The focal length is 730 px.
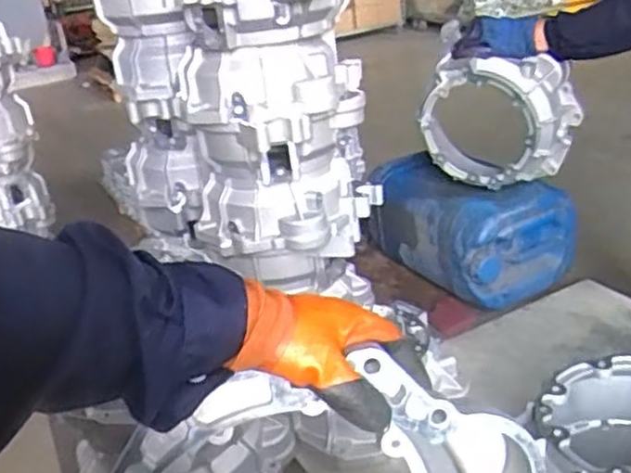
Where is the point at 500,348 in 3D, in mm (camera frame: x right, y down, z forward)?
(366, 221, 1445)

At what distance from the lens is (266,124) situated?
4.208ft

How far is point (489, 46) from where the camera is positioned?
1.466 meters

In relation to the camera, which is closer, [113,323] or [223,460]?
[113,323]

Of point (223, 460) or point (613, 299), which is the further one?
point (613, 299)

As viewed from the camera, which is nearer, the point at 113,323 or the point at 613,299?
the point at 113,323

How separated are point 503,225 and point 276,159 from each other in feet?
1.616

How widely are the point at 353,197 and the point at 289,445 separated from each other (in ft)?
1.687

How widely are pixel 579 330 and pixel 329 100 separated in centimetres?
66.4

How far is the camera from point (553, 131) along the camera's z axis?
1.466 m

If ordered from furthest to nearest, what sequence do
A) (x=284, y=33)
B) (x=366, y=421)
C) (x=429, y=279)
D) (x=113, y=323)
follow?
(x=429, y=279)
(x=284, y=33)
(x=366, y=421)
(x=113, y=323)

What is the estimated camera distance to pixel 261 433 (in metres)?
1.195

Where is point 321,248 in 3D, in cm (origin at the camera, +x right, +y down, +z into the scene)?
(1.2, 2.2, 141.4)

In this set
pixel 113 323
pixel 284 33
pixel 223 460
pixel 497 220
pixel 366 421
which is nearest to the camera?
pixel 113 323

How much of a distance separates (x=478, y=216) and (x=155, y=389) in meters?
1.173

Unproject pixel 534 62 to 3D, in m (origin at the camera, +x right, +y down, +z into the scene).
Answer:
(0.427, -0.340, 1.430)

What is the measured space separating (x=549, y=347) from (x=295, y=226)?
1.776 feet

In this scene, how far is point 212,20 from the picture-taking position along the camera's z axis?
4.354 ft

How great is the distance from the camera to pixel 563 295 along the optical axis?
5.130 ft

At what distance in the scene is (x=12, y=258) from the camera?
0.395 meters

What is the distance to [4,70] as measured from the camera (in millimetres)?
2179

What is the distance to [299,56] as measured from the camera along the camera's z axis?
130.5cm

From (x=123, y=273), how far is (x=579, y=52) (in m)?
1.170
